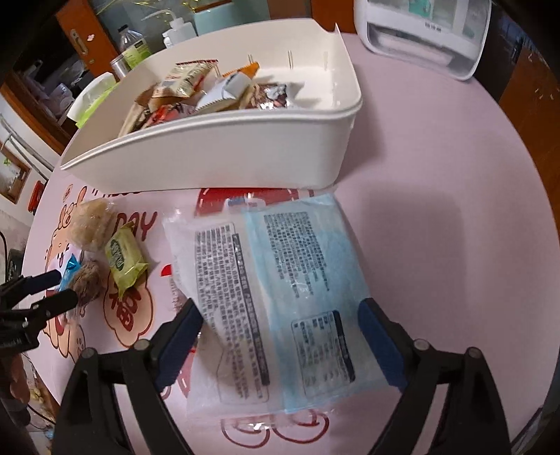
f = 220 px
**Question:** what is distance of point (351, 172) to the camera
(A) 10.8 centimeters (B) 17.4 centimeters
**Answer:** B

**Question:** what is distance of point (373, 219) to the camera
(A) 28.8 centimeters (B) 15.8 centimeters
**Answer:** B

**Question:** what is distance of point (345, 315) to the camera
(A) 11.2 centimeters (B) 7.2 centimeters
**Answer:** A

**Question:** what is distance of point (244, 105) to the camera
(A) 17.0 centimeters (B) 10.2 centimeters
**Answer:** A

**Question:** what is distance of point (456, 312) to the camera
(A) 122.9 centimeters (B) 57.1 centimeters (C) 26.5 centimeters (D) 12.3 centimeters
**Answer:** D

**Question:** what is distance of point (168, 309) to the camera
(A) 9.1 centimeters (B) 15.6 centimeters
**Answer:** B

